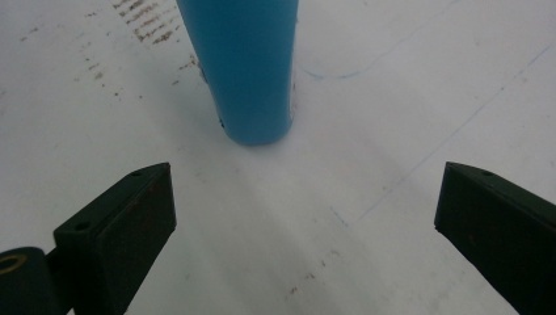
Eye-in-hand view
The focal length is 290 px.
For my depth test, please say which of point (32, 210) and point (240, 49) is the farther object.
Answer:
point (32, 210)
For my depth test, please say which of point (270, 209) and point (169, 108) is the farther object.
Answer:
point (169, 108)
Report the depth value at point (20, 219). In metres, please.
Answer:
0.166
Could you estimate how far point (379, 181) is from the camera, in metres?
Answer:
0.171
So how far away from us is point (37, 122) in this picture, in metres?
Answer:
0.191
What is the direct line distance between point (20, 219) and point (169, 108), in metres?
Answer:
0.108
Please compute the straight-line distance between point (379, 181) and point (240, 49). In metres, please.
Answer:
0.113
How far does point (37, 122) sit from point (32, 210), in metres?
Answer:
0.062
